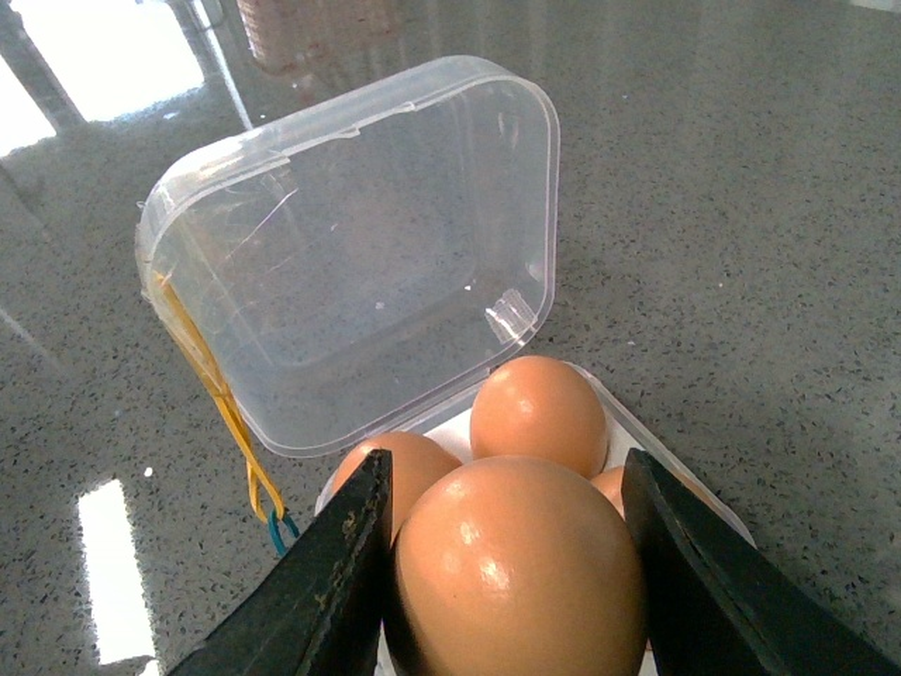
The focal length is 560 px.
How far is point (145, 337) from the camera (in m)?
0.298
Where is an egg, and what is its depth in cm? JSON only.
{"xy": [521, 583], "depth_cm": 7.1}
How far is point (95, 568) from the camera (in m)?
0.207
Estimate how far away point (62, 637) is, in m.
0.190
